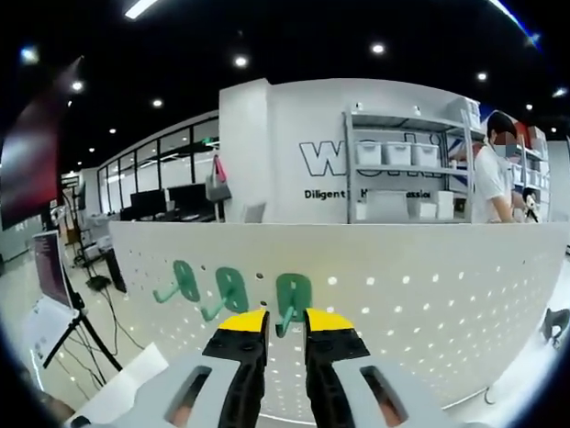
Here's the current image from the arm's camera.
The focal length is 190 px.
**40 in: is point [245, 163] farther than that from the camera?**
yes

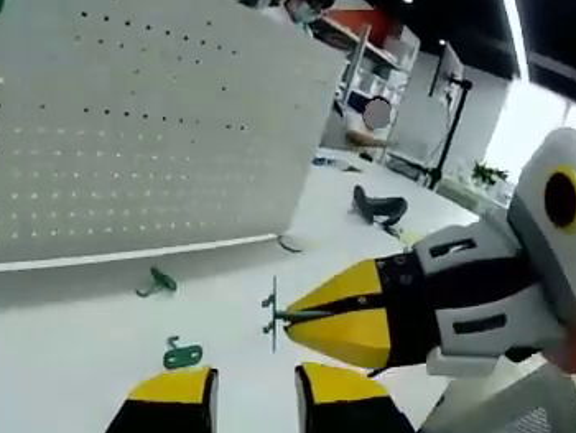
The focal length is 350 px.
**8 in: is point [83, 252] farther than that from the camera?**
yes

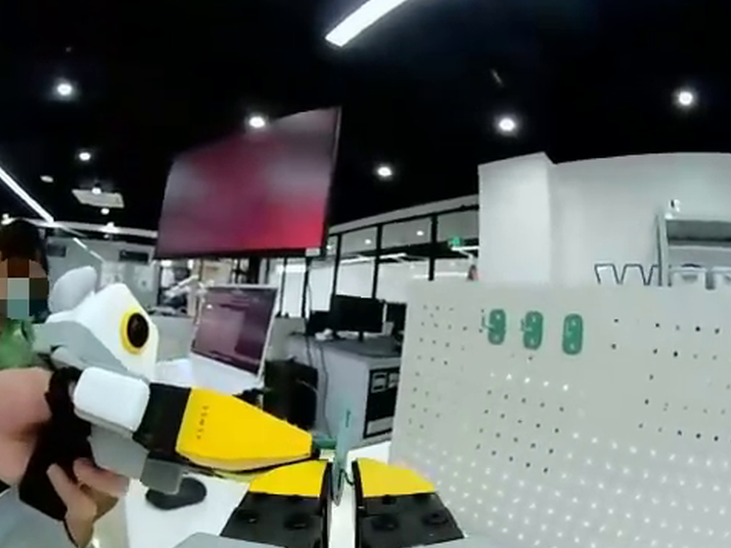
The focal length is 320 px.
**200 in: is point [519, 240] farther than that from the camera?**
no

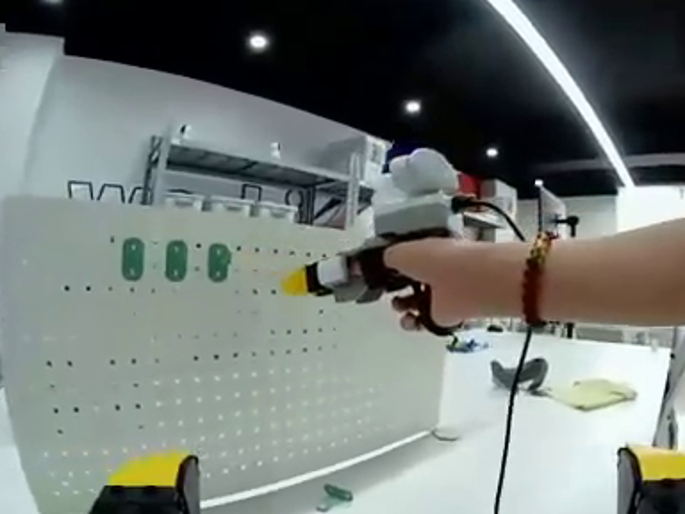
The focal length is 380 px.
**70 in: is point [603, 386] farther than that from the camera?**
no

